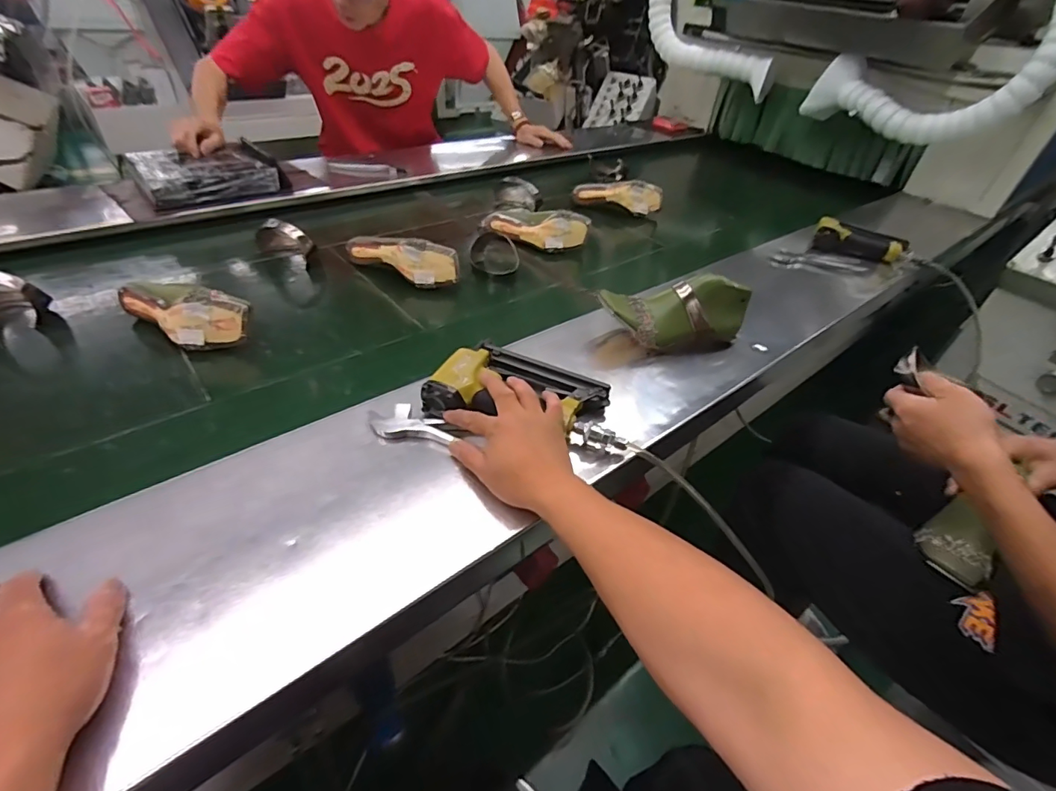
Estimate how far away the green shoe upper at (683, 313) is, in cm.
71.7
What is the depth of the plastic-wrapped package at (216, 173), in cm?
102.9
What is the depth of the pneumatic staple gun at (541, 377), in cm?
58.6
